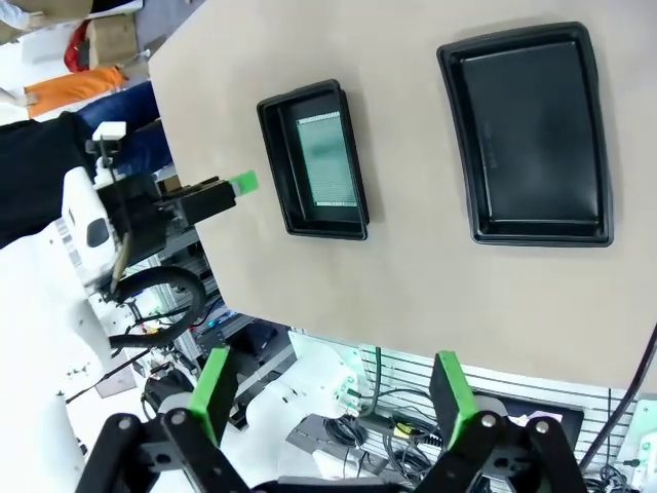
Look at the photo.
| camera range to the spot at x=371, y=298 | 20.3 inches |
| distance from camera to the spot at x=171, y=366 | 72.1 inches |
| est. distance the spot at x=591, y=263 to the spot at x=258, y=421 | 26.5 inches |
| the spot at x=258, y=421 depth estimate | 27.9 inches |
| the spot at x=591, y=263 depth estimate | 11.5 inches |
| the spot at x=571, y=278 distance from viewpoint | 12.3 inches |
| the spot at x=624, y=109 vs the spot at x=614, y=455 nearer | the spot at x=624, y=109 |
